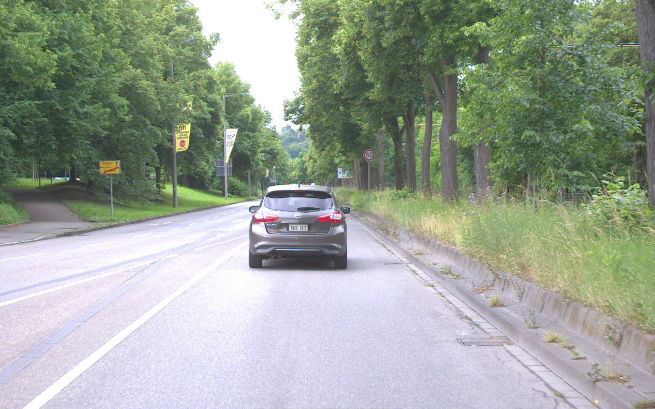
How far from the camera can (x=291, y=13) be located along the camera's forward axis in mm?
41049

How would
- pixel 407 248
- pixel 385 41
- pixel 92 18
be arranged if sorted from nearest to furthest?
pixel 407 248
pixel 385 41
pixel 92 18

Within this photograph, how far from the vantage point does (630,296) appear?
983cm

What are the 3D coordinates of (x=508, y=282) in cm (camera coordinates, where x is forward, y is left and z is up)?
(1459, -229, -102)

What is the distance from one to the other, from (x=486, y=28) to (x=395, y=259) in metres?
5.14

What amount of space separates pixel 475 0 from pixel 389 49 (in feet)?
16.6

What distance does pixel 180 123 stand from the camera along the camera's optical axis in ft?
230

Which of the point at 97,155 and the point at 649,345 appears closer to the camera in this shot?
the point at 649,345

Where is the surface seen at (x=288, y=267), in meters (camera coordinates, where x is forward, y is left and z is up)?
(21.49, 0.68, -1.23)

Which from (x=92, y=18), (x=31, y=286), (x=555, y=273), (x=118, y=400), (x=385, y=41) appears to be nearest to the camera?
(x=118, y=400)

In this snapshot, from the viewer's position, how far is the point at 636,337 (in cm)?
887

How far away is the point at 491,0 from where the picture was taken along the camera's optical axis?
27790 millimetres

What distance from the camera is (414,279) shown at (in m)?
19.2

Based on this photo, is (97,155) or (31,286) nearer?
(31,286)

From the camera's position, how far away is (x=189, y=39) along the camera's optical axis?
71.9 meters

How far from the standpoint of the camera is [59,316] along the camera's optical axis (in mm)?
13319

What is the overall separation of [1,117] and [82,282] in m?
25.2

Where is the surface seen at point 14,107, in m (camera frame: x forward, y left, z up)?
(49.73, 13.21, 3.91)

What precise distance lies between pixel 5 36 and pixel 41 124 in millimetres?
20879

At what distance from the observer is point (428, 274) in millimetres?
20125

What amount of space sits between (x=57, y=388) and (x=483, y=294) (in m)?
7.49

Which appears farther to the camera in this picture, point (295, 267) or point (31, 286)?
point (295, 267)

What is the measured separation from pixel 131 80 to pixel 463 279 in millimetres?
49321
